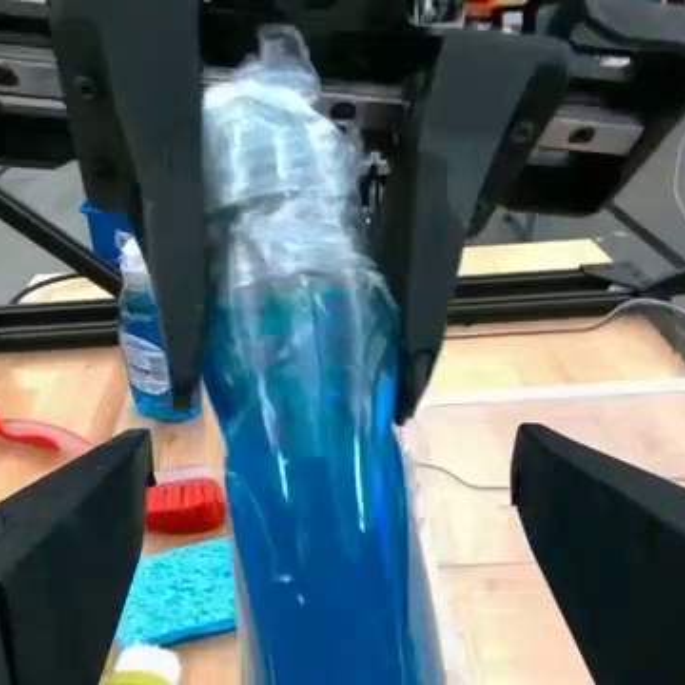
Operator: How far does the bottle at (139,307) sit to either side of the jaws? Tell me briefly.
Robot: Something like 0.115 metres left.
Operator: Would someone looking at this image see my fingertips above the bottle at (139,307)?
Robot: No.
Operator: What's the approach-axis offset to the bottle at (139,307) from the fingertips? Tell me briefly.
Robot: Approximately 0.384 metres.
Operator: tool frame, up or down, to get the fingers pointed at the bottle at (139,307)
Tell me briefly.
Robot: You'd move down.
